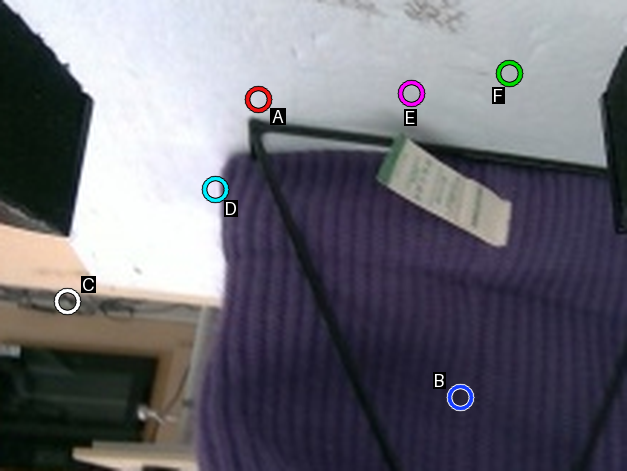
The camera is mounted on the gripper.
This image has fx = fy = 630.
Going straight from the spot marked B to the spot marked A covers 134 mm.
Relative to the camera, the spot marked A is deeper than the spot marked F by 32 mm.
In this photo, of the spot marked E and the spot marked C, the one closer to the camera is the spot marked E.
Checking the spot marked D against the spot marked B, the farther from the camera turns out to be the spot marked D.
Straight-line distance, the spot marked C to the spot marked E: 2547 mm.
